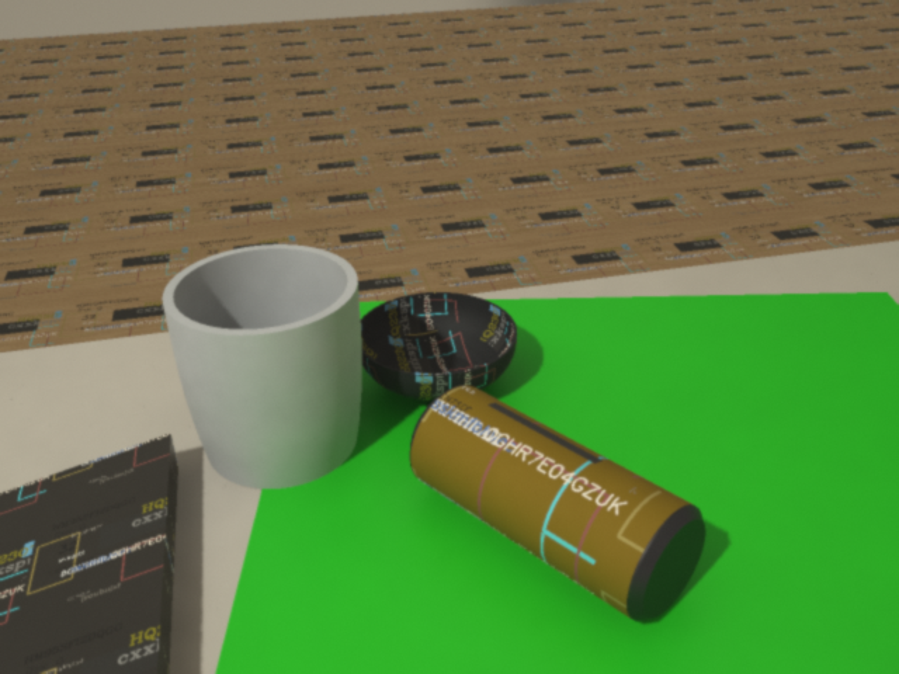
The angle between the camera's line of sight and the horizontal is 31°.
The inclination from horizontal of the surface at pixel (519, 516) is 77°.
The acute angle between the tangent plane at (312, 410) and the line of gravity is 3°.
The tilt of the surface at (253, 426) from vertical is 4°.
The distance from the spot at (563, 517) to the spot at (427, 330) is 0.213 metres.
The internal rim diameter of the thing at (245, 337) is 0.083 metres.
